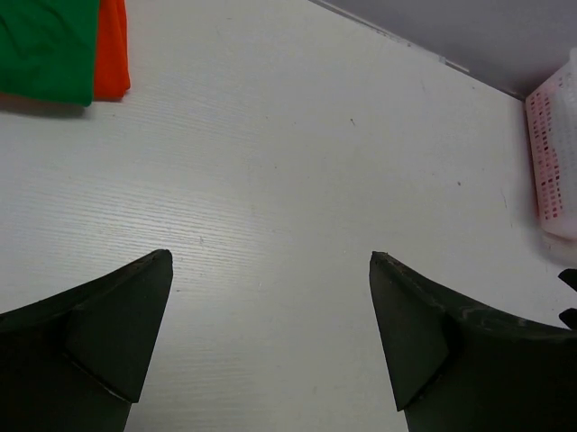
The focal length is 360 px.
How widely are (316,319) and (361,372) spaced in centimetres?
8.0

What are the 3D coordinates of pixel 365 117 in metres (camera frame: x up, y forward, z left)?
(0.139, 0.481, -0.114)

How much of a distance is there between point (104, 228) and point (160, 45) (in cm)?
20.3

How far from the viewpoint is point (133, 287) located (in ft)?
0.372

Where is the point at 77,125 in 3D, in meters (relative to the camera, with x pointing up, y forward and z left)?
(0.085, 0.317, 0.185)

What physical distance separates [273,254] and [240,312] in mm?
69

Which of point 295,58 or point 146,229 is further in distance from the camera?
point 295,58

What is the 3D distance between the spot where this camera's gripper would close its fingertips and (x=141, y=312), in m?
0.054

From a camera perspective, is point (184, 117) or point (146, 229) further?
point (184, 117)

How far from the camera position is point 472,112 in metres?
0.600

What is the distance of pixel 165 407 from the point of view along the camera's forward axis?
0.971 ft

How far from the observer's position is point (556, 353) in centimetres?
4.7

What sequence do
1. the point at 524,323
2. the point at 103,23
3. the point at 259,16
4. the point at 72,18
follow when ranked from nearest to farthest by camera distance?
the point at 524,323, the point at 72,18, the point at 103,23, the point at 259,16

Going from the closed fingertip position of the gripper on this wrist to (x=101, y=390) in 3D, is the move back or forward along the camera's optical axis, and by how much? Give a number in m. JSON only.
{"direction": "back", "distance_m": 0.056}

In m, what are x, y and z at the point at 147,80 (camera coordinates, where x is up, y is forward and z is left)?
(0.141, 0.356, 0.136)

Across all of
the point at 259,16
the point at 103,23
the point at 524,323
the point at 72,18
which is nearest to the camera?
the point at 524,323

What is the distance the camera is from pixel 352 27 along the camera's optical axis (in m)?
0.512

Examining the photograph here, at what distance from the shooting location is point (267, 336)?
1.147 ft

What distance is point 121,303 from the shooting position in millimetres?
105

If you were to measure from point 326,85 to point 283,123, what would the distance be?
97 millimetres

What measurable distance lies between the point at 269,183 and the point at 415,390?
0.310 metres

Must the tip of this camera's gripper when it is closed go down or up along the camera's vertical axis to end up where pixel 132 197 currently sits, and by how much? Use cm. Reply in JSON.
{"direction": "up", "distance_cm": 3.7}

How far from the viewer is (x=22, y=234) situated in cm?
28.0

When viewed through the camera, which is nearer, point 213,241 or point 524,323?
point 524,323

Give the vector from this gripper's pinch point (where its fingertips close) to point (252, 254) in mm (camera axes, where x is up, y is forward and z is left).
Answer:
(-19, 214, 24)

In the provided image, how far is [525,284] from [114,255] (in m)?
0.591

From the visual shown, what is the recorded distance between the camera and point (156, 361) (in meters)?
0.301
